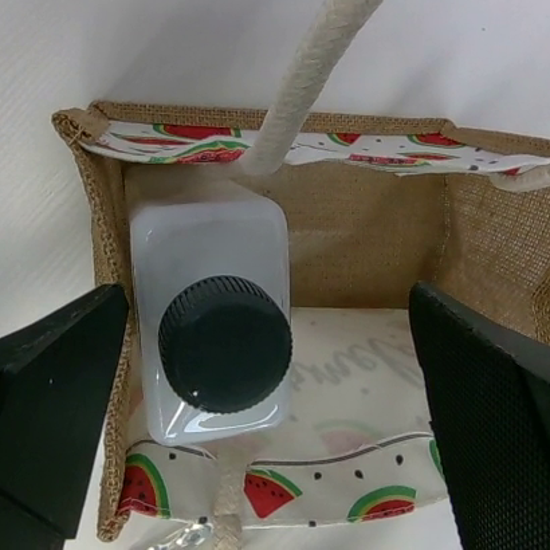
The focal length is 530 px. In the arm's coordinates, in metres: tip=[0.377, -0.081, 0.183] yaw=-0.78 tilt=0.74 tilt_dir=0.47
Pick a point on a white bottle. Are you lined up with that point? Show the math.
White bottle: pixel (209, 242)
Spot straight below the gripper: (262, 296)
Error right in the image ≈ -0.014 m
Error up in the image ≈ 0.016 m
Image right, in the arm's axes = (cos(yaw), sin(yaw)) = (cos(-0.78), sin(-0.78)) = (0.711, -0.703)
Image up, in the arm's axes = (-sin(yaw), cos(yaw)) = (0.703, 0.711)
Move = error right × image right + error up × image up = -0.014 × (0.711, -0.703) + 0.016 × (0.703, 0.711) = (0.001, 0.021) m
New position = tip + move = (0.377, -0.081) + (0.001, 0.021) = (0.378, -0.060) m
Distance to move = √(0.001² + 0.021²) = 0.021 m
Lined up (within 0.02 m)? 0.021 ≥ 0.02, so no
